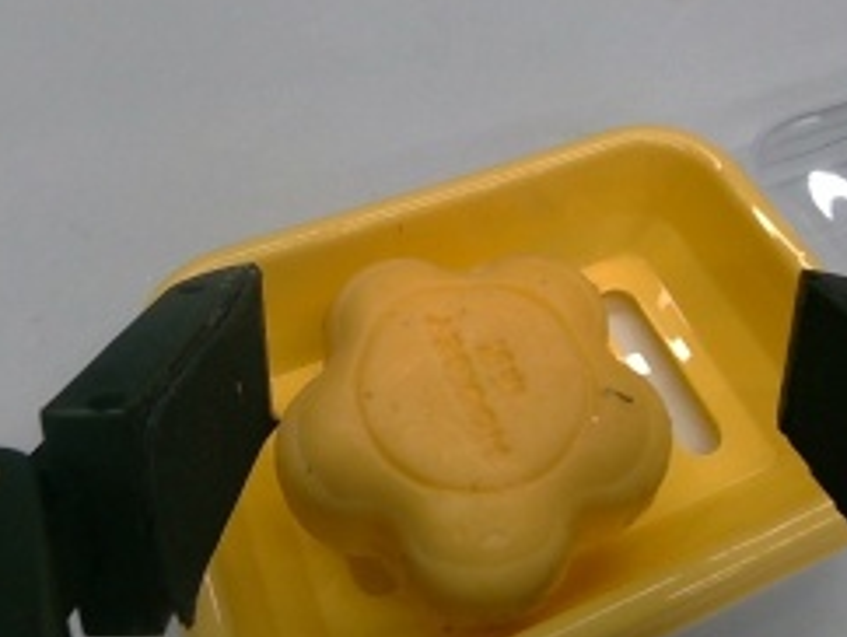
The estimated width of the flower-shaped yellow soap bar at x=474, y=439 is 5.7 cm.
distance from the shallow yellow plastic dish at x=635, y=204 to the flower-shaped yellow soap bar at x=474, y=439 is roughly 8.3 cm
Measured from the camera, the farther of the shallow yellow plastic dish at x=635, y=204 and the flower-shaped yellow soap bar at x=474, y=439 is the shallow yellow plastic dish.
